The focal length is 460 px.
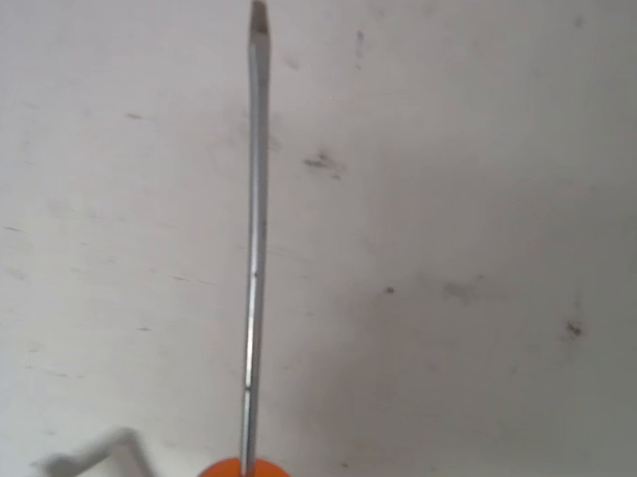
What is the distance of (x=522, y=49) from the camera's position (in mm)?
154

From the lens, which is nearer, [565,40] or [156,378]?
[156,378]

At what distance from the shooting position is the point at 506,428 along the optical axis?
139mm

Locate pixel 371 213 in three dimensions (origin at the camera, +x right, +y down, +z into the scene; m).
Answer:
(0.014, -0.006, 0.142)

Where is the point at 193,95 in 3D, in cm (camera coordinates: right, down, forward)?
(-3.8, -4.0, 14.0)

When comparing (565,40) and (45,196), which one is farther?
(565,40)

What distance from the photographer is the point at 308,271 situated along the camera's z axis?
0.138 metres

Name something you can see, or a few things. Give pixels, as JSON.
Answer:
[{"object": "screwdriver", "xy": [255, 248]}]

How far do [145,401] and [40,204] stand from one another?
64mm

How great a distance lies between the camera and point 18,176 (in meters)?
0.130

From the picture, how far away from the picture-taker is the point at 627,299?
5.83 inches

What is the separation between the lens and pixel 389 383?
137 mm

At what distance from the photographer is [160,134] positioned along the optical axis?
137 millimetres

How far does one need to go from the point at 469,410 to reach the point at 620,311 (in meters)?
0.051

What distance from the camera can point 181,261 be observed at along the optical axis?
0.133 meters

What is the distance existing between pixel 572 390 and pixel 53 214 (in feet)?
0.522

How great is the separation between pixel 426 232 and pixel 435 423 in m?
0.052
